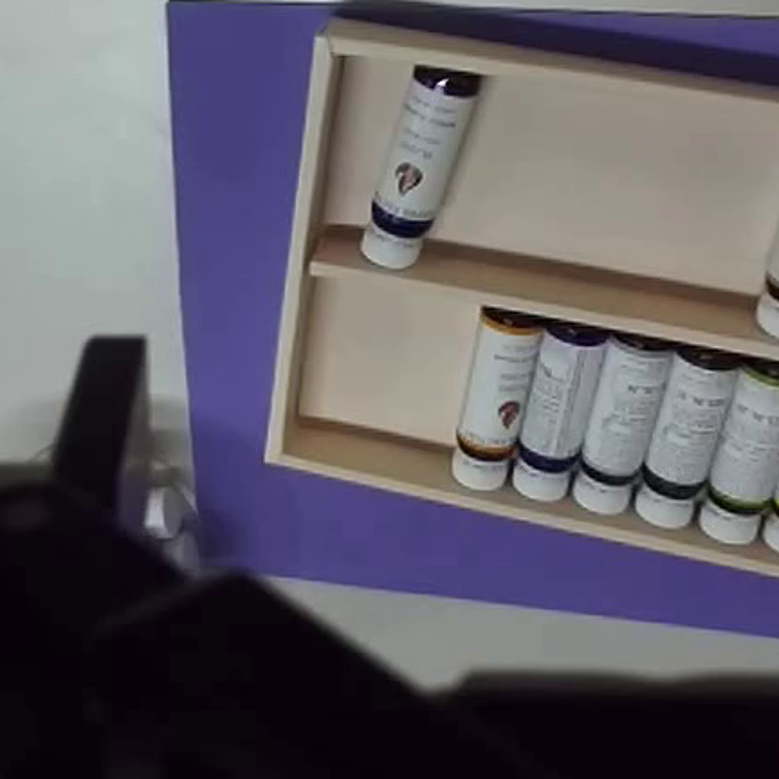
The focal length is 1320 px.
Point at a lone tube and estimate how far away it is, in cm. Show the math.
Pixel: (421, 161)
Endpoints: (387, 267), (450, 71)
Apparent size = sqrt((450 - 387)**2 + (267 - 71)**2) = 206 px
True size ~ 7.8 cm
Depth = focal length * true size / apparent size = 1320 * 7.8 / 206 = 50.0 cm
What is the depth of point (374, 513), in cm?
56.5
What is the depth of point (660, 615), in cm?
55.7
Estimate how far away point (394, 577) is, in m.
0.577
